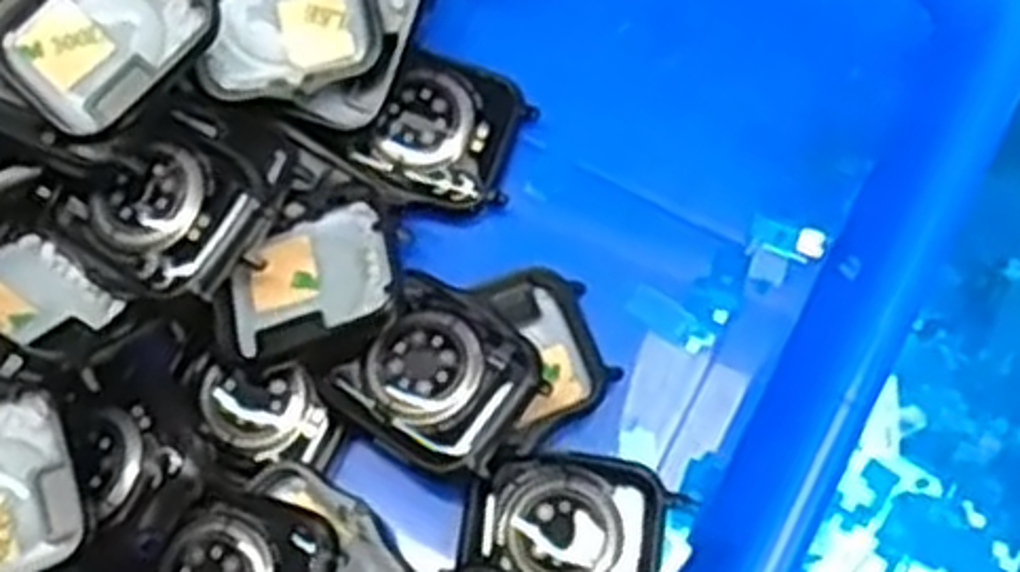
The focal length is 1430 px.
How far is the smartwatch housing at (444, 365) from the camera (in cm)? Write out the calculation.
Endpoints: (374, 333), (508, 430)
True size ≈ 3.6 cm
Apparent size = √((508 - 374)² + (430 - 333)²) = 165 px
Depth = focal length × true size / apparent size = 1430 × 3.6 / 165 = 31.2 cm
